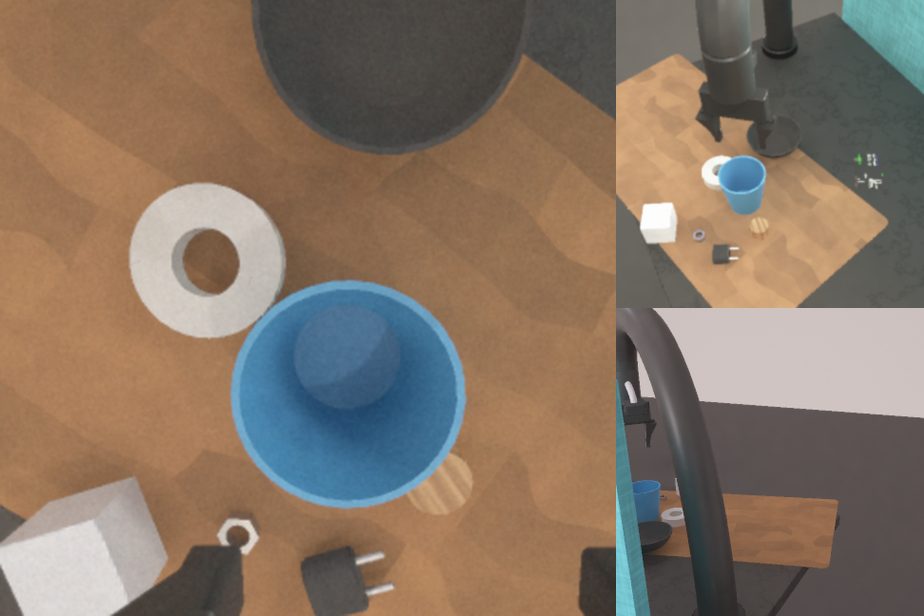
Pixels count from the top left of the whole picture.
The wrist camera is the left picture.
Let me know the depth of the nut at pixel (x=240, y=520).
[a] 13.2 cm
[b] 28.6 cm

b

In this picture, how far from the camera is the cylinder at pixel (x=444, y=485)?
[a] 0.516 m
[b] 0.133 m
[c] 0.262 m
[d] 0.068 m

c

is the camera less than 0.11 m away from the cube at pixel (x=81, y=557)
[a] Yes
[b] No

b

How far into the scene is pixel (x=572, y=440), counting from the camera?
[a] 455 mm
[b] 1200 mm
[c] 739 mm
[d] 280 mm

d

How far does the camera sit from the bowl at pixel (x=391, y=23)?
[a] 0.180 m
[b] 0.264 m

b

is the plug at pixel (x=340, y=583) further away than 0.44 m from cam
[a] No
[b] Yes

a

